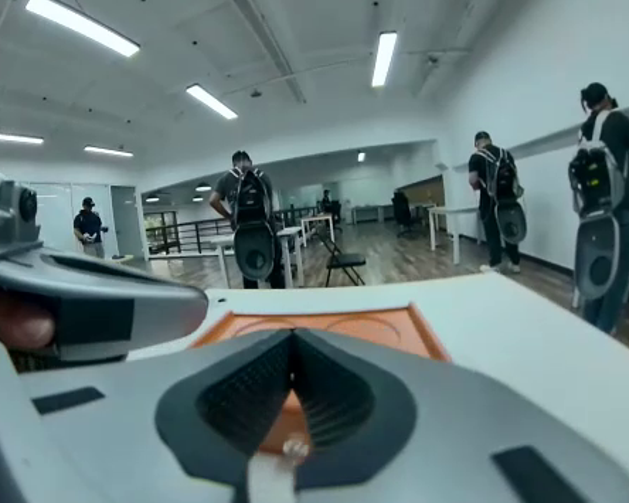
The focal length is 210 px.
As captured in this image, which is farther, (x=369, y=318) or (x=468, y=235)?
(x=468, y=235)

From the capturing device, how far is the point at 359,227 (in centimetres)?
518.0

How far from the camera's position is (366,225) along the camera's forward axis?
5.193 meters

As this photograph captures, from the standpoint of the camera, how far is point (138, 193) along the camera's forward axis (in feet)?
14.970

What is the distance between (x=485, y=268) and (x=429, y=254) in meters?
1.069

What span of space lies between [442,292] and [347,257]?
5.733 feet

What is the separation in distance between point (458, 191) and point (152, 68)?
5.638m

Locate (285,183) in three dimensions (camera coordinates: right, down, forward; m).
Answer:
(-0.695, -1.642, 4.962)

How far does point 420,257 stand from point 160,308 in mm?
3545

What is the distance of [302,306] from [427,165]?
5.284m

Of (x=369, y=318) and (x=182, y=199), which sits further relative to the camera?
(x=182, y=199)

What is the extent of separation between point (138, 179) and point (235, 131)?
3.272 m

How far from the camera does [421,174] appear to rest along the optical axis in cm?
463.3

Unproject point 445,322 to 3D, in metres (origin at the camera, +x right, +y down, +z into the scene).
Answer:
(0.212, 0.118, 0.320)

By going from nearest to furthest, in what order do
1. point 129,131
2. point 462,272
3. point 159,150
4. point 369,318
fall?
point 369,318
point 462,272
point 129,131
point 159,150

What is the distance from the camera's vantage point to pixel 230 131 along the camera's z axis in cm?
400.5

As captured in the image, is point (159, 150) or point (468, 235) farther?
point (159, 150)

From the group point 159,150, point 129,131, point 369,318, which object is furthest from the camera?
point 159,150

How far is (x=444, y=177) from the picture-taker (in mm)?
3843

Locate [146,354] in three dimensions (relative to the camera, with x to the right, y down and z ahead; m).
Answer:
(-0.275, 0.184, 0.287)

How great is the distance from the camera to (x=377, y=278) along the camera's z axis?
265.2cm

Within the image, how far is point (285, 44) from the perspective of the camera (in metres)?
2.165

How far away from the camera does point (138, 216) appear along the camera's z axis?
4.643 meters
